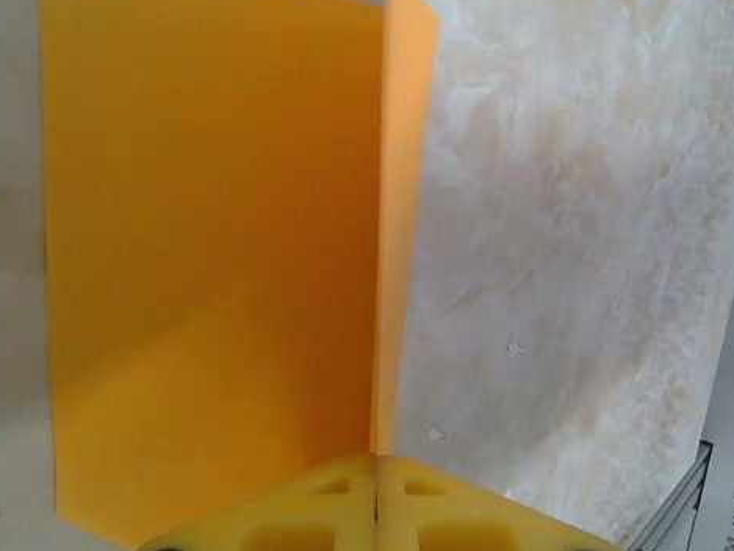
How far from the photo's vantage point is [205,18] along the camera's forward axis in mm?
110

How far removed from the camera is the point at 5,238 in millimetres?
95

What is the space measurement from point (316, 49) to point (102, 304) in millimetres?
67

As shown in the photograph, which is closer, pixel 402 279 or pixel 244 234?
pixel 244 234

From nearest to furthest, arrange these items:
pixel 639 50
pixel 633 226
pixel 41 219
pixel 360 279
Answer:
pixel 41 219 < pixel 360 279 < pixel 639 50 < pixel 633 226

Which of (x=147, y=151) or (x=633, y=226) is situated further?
(x=633, y=226)

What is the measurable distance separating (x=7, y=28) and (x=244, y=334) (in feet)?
0.232

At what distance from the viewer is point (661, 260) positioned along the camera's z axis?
14.26 inches

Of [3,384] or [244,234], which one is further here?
[244,234]

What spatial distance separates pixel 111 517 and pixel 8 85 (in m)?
0.080

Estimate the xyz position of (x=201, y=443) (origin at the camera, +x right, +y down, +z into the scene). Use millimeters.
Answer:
(-35, 35, 130)

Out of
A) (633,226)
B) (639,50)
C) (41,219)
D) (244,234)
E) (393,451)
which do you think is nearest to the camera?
(41,219)

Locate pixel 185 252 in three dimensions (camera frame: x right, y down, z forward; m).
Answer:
(-0.035, -0.004, 0.118)

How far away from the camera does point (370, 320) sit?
0.528ft

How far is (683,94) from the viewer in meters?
0.327

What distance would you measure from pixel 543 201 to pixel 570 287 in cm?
5.4

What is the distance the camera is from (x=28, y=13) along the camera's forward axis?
0.090 m

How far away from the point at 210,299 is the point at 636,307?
0.940 ft

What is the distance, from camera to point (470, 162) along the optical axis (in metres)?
0.186

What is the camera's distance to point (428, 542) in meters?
0.072

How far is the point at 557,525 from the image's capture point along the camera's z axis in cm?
7.1

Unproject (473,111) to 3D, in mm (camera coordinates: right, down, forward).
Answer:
(32, -49, 181)

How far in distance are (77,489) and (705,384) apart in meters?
0.575
